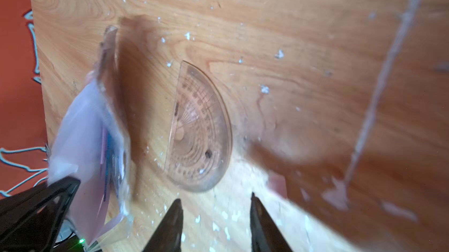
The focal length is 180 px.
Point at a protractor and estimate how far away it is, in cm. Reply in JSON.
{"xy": [200, 135], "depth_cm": 13.4}
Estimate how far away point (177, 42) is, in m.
0.134
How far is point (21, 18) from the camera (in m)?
0.394
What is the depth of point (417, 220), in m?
0.070
